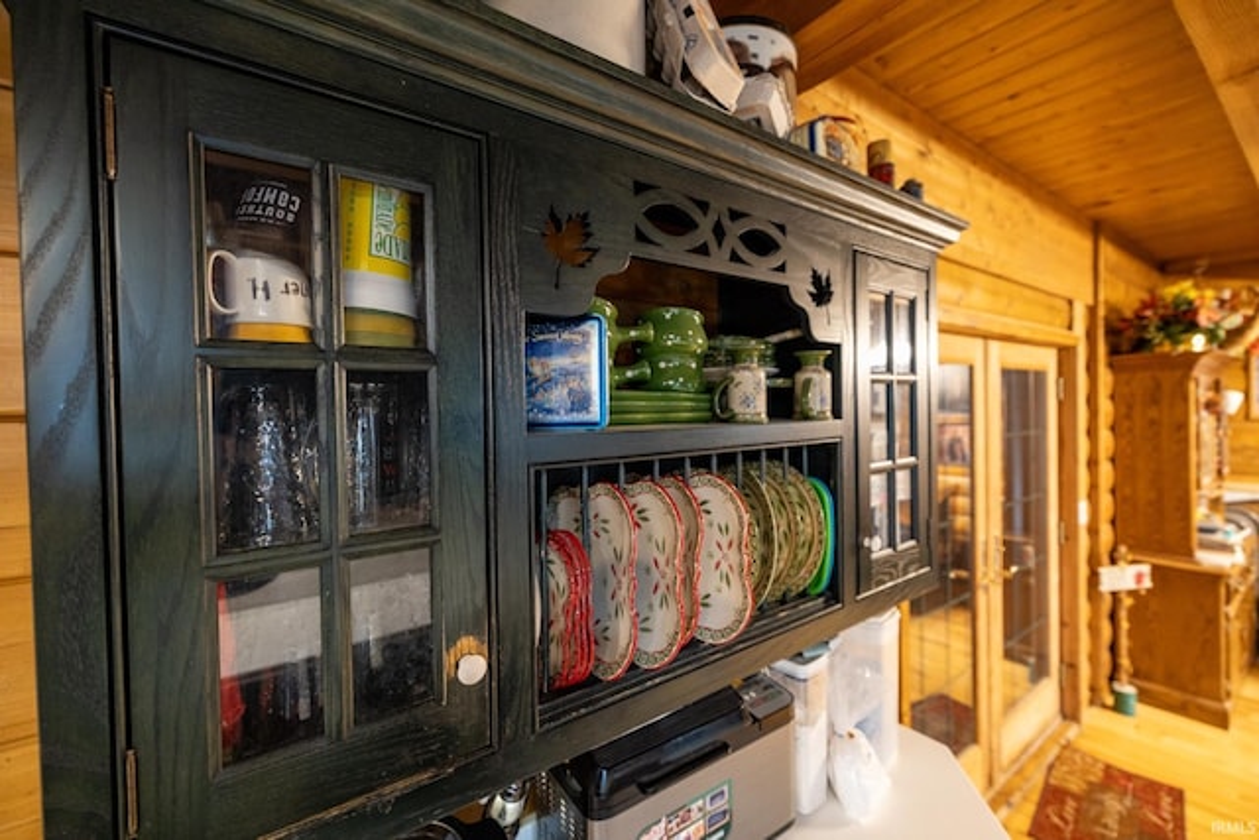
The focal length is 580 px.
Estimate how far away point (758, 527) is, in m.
0.958
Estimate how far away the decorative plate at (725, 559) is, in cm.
88.8
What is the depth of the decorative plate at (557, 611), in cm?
74.9
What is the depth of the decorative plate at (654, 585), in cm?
82.8
